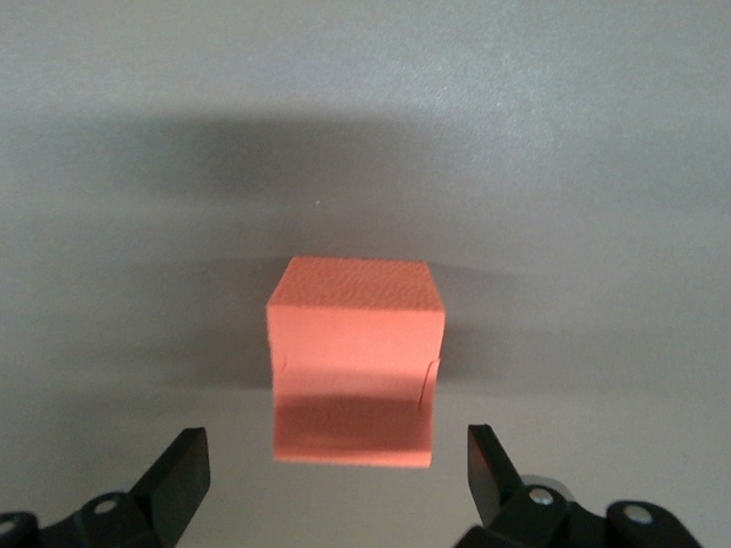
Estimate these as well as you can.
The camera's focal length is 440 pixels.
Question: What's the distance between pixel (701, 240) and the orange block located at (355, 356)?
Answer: 16.7 cm.

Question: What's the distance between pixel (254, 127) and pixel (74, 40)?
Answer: 7.7 cm.

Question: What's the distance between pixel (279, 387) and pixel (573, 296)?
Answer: 14.1 cm.

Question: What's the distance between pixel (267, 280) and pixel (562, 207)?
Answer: 13.7 cm.

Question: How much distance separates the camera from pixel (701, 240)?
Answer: 19.8 cm.

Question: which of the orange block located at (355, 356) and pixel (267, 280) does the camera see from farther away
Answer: Pixel (267, 280).

